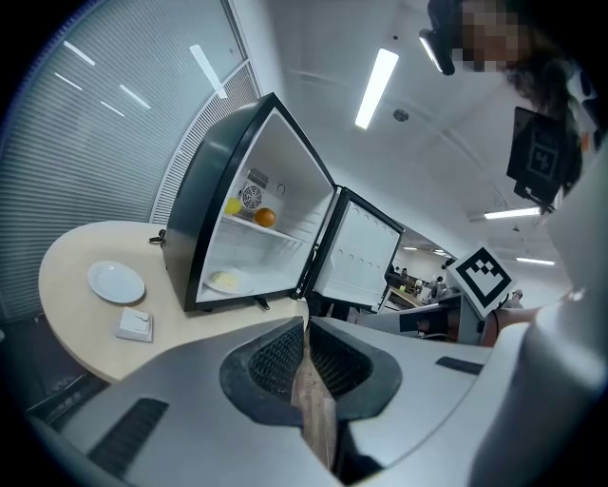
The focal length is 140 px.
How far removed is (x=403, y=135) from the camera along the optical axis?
6.486 feet

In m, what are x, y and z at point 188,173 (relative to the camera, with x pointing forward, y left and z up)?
(0.337, 0.352, 0.212)

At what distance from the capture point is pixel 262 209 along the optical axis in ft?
1.480

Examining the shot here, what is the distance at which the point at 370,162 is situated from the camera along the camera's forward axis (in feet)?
8.636

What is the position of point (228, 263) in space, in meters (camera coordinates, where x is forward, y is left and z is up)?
(0.458, 0.265, -0.069)

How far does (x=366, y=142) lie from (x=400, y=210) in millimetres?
1647

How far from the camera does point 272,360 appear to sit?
0.069m

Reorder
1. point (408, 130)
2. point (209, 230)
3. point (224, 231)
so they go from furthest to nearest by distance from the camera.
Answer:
1. point (408, 130)
2. point (224, 231)
3. point (209, 230)

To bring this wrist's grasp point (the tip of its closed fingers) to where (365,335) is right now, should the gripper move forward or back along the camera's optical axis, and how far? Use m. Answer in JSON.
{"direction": "back", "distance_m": 0.037}

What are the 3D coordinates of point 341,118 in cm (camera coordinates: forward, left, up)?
(223.5, -70.7, 245.7)

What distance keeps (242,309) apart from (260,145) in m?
0.450

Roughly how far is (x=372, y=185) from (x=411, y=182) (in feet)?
3.135

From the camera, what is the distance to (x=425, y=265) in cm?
410.7

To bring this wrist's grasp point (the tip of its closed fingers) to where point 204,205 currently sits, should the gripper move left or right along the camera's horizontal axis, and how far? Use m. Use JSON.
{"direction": "left", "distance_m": 0.177}

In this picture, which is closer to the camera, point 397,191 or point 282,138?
point 282,138

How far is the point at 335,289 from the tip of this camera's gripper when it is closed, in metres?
0.463

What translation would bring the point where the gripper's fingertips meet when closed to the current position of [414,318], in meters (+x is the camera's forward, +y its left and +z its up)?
(0.002, -0.099, -0.020)

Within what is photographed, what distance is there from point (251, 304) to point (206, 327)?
158 millimetres

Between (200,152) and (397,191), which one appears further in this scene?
(397,191)

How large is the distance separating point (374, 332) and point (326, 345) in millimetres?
32

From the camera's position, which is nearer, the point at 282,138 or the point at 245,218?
the point at 282,138

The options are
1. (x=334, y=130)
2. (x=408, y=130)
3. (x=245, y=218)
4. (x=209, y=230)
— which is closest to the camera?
(x=209, y=230)

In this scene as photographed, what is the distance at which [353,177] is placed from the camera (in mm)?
2723

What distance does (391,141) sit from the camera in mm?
2243

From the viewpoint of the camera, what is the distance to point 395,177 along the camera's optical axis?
262.3 cm

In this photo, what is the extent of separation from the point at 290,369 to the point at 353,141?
354.2 cm

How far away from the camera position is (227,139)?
0.735 ft
